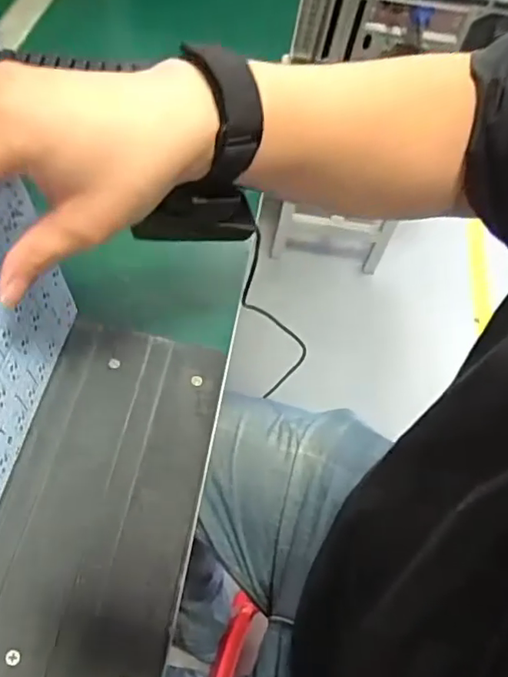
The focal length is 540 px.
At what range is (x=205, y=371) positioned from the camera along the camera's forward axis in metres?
0.369

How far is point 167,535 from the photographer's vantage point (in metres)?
0.293

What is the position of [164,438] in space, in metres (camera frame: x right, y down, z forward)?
(-0.058, 0.063, 0.320)

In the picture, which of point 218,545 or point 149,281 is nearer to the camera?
point 149,281

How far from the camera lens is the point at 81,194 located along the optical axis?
0.239 m

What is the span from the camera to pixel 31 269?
0.254 metres

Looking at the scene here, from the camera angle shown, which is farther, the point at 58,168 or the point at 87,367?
the point at 87,367

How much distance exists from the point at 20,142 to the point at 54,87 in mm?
36

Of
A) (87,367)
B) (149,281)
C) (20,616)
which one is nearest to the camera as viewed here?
(20,616)

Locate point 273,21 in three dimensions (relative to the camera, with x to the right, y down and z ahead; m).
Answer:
(0.019, -0.626, 1.197)

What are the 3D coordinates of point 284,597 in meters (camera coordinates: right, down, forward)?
(0.024, 0.231, 0.458)

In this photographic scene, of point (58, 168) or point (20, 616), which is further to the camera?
point (20, 616)

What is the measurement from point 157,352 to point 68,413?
0.074m

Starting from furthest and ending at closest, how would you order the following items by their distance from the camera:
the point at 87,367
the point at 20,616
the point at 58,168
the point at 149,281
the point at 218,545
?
the point at 218,545 → the point at 149,281 → the point at 87,367 → the point at 20,616 → the point at 58,168

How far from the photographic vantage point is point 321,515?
1.568ft

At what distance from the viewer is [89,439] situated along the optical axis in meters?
0.315

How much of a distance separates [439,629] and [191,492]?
142 millimetres

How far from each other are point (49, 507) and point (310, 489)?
284 millimetres

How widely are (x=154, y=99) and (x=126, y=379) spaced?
6.58 inches

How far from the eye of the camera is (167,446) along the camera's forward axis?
0.318 meters

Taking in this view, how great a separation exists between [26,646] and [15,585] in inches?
1.28

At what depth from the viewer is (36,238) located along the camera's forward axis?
0.809 ft

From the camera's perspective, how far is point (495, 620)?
0.219 metres
